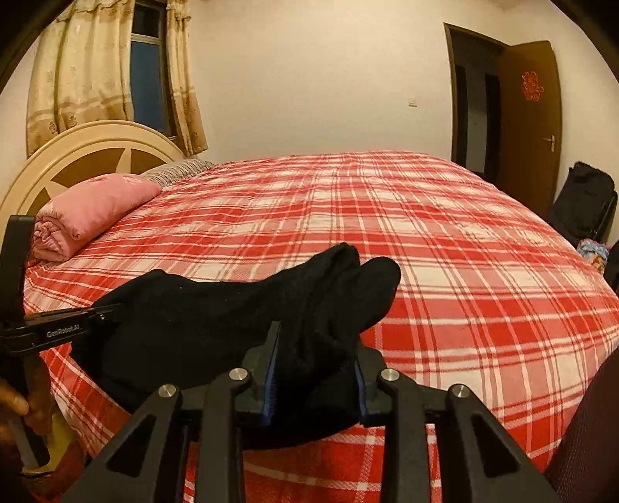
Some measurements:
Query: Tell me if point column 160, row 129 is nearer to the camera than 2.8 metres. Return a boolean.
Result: True
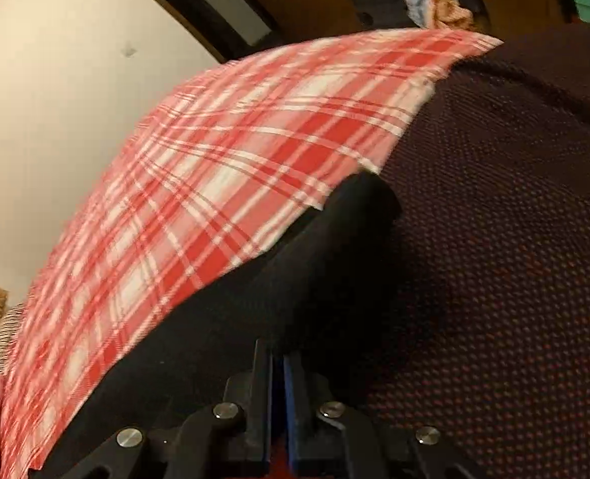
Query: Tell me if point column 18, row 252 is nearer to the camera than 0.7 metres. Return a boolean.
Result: False
